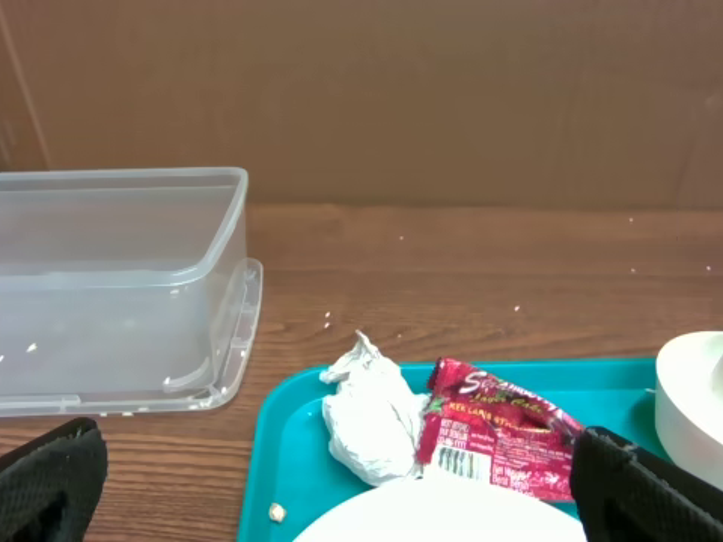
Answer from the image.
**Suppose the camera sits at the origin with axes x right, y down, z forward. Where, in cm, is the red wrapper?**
(8.5, 9.0, 26.6)

